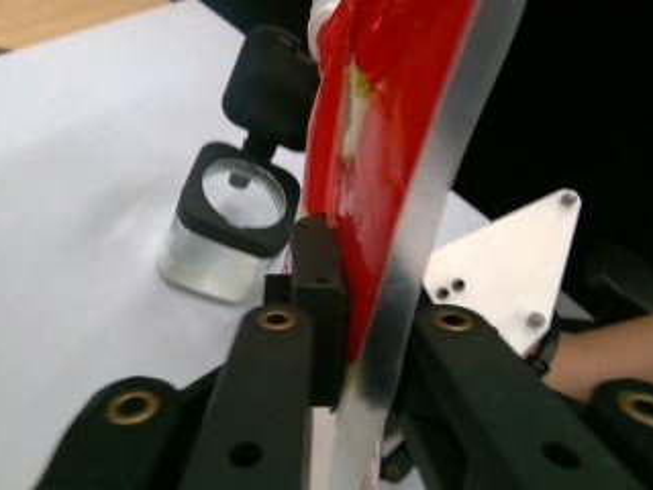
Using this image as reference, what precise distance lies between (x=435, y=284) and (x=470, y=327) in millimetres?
97

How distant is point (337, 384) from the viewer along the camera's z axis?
3.33 inches

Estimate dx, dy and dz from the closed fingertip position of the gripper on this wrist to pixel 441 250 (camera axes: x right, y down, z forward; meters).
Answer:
(0.043, 0.000, 0.064)

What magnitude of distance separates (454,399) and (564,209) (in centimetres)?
14.5

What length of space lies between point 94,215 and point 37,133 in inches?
3.39

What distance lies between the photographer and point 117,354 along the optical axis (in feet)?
0.88

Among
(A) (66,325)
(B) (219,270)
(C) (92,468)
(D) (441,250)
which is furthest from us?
(B) (219,270)

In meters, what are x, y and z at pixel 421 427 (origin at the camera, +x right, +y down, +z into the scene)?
(0.016, 0.031, 0.076)

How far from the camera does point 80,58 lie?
0.39 metres

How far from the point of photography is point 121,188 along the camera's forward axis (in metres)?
0.34

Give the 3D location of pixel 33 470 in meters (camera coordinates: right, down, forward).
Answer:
(-0.151, 0.117, 0.216)

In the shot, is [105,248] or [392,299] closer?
[392,299]

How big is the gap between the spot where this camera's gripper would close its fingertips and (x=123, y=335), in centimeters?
21.8

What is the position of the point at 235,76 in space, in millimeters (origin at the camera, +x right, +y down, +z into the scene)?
(-57, -106, 274)

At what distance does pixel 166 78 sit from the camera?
1.408ft

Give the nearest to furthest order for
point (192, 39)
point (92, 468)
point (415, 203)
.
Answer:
1. point (92, 468)
2. point (415, 203)
3. point (192, 39)

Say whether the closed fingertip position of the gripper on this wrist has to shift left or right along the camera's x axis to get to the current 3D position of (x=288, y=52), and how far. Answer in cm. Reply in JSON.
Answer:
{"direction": "left", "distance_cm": 2.4}

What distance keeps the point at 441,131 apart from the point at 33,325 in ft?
0.91

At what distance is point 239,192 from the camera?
393mm

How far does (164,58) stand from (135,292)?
0.27 meters

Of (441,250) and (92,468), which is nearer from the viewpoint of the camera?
(92,468)

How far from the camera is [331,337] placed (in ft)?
0.27

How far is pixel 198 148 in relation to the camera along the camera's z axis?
0.40m

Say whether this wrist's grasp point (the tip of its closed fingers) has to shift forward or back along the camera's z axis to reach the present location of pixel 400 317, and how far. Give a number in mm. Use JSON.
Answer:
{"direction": "back", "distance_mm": 38}

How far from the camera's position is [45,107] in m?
0.34

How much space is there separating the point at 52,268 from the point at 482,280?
0.854ft

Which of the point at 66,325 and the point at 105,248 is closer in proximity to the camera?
the point at 66,325
